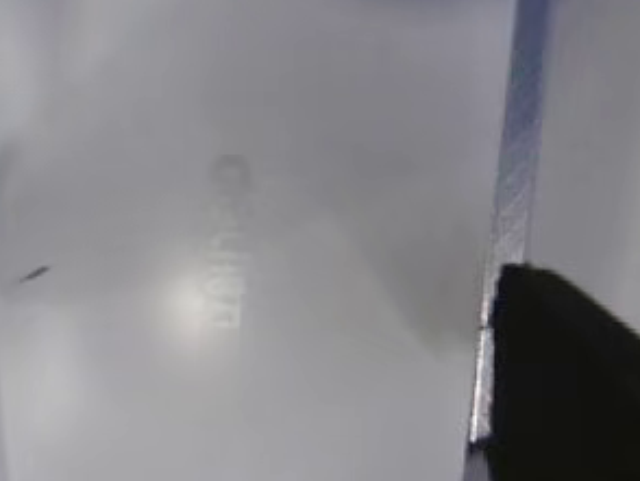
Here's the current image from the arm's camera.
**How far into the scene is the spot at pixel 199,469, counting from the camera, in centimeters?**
14.8 cm, roughly.

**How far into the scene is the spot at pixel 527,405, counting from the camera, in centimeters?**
11.3 cm, roughly.

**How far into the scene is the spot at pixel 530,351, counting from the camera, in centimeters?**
11.1 cm, roughly.

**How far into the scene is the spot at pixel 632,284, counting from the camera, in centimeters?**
18.0 cm, roughly.

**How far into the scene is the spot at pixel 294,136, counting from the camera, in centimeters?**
12.3 cm, roughly.

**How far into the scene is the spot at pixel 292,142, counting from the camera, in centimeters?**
12.4 cm, roughly.

